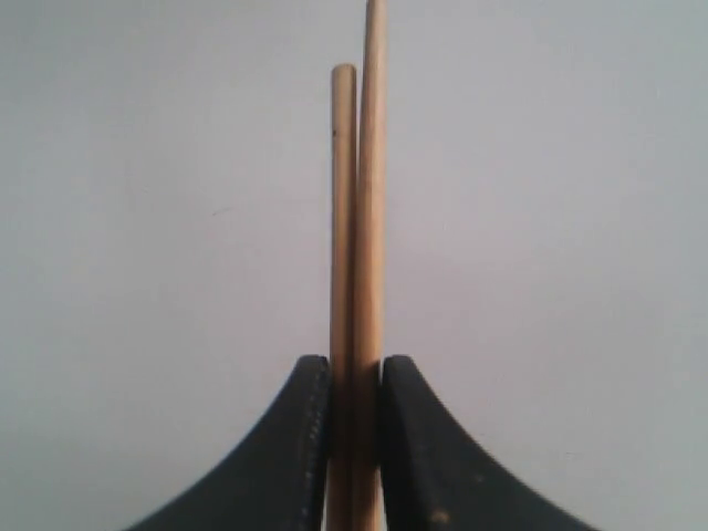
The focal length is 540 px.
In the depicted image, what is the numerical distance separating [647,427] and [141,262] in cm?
34.4

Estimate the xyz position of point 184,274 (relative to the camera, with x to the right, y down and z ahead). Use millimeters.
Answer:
(-121, 22, 395)

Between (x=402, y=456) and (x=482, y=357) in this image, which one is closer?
(x=402, y=456)

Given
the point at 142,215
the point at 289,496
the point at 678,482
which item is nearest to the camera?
the point at 289,496

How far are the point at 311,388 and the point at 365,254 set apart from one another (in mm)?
29

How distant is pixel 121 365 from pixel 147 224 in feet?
0.37

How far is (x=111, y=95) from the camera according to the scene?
1.324ft

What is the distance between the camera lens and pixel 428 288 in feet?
1.10

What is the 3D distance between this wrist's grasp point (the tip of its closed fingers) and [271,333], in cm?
26.1

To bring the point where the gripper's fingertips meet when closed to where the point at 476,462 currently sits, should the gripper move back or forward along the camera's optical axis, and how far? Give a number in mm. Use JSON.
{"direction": "back", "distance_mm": 44}

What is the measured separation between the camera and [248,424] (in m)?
0.38

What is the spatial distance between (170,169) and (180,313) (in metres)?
0.10

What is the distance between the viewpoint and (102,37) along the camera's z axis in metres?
0.40

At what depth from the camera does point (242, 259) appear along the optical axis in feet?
1.24

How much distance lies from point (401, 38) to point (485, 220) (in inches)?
4.85

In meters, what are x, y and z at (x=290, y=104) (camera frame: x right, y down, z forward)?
(-0.041, -0.092, 0.361)

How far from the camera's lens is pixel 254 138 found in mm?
371

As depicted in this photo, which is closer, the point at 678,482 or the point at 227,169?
the point at 678,482

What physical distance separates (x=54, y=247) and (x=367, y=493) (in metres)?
0.41

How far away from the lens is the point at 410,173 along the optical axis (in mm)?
335

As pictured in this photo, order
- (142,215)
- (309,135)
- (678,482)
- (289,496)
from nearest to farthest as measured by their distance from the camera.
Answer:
(289,496) < (678,482) < (309,135) < (142,215)

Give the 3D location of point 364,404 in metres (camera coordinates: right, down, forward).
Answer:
(0.002, 0.031, 0.106)

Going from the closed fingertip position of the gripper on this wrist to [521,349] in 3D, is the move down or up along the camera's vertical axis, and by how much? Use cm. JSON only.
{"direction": "down", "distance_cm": 2.7}

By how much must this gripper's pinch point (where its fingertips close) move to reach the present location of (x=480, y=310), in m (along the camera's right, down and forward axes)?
(0.075, 0.006, 0.204)

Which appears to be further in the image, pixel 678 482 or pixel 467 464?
pixel 678 482

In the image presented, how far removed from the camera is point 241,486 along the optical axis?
0.229 ft

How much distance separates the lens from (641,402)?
295mm
